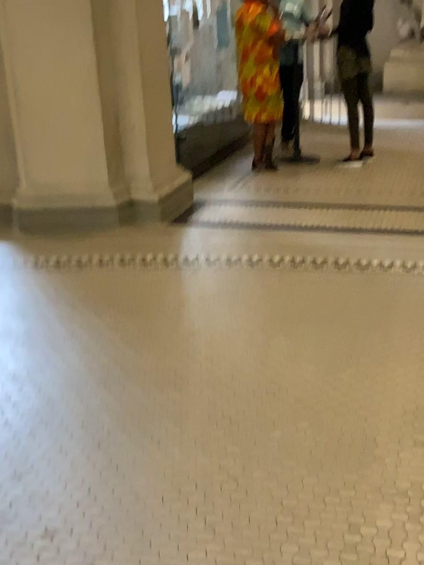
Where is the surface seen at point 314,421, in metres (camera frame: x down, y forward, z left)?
(0.48, 2.66, -0.35)

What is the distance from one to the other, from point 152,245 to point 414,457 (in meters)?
2.57

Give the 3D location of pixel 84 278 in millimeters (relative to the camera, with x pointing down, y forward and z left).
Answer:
(-25, 4208, 693)

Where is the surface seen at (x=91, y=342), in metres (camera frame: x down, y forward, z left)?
(0.26, 3.40, 0.53)

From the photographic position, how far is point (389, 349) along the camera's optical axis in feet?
10.4

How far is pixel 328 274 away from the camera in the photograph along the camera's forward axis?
13.3 feet

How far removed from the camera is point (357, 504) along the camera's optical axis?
2.22 metres

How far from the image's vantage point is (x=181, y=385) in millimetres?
2963

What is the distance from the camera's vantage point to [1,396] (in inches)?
117

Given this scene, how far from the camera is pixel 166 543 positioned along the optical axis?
2121 millimetres

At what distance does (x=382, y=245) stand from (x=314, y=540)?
8.23 feet

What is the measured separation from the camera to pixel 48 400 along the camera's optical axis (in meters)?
2.92

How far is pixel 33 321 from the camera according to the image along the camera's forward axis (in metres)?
3.67

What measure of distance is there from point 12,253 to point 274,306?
186cm

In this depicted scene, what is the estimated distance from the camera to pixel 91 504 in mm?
2302
